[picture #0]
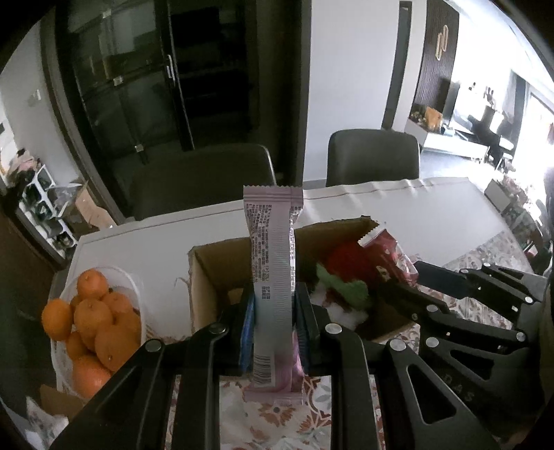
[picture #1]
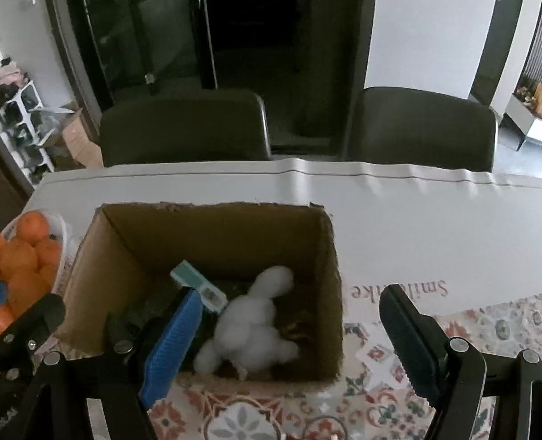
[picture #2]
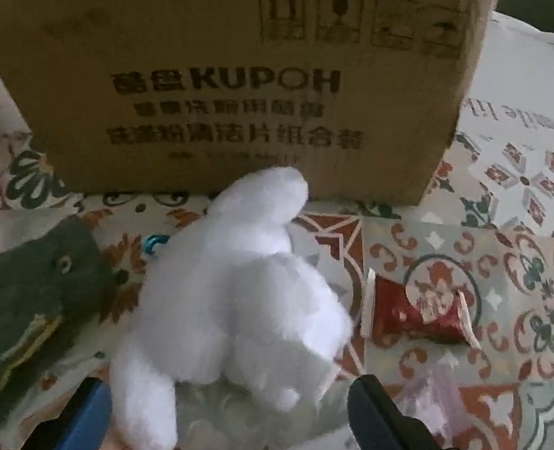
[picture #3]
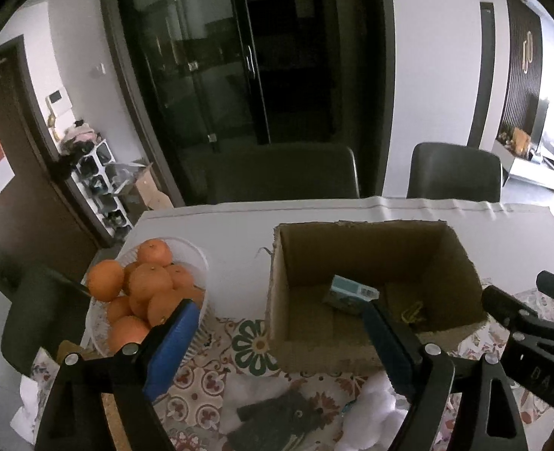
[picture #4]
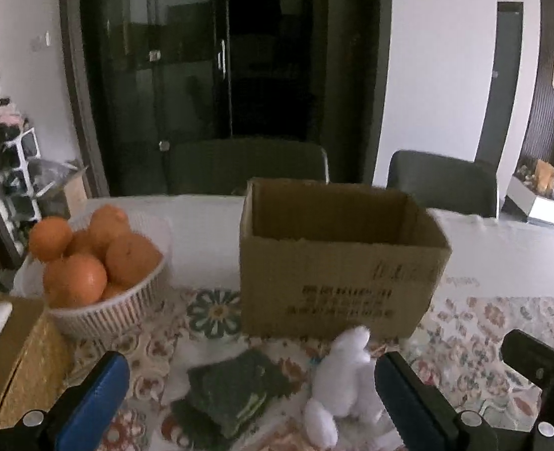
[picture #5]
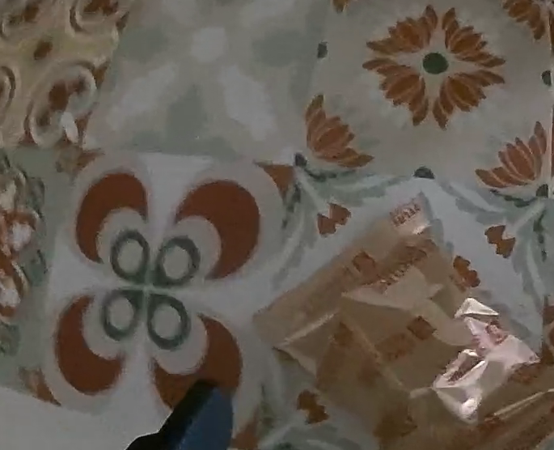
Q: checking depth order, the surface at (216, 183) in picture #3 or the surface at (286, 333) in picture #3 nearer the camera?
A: Comparing how far the surface at (216, 183) in picture #3 and the surface at (286, 333) in picture #3 are from the camera, the nearer is the surface at (286, 333) in picture #3.
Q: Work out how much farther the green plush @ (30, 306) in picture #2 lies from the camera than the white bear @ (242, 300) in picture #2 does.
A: Along the optical axis, the green plush @ (30, 306) in picture #2 is offset behind the white bear @ (242, 300) in picture #2 by 3.1cm.
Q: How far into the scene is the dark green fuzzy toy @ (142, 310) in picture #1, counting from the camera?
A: From where the picture was taken, the dark green fuzzy toy @ (142, 310) in picture #1 is about 27.4cm away.
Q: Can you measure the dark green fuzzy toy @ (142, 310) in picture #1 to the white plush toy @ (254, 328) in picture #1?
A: The real-world distance between the dark green fuzzy toy @ (142, 310) in picture #1 and the white plush toy @ (254, 328) in picture #1 is approximately 13.2cm.
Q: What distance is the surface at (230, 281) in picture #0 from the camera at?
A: Looking through the camera, the surface at (230, 281) in picture #0 is about 29.4cm away.
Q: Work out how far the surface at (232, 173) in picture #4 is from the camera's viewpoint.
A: The surface at (232, 173) in picture #4 lies at roughly 69.2cm from the camera.
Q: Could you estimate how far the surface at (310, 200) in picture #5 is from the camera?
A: Looking through the camera, the surface at (310, 200) in picture #5 is about 17.2cm away.
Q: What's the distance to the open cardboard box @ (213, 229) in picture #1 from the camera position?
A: In camera coordinates, the open cardboard box @ (213, 229) in picture #1 has a depth of 26.2cm.
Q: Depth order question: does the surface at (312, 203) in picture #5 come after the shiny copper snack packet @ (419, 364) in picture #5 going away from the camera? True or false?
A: True.
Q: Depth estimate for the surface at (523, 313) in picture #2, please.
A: The surface at (523, 313) in picture #2 lies at roughly 19.4cm from the camera.
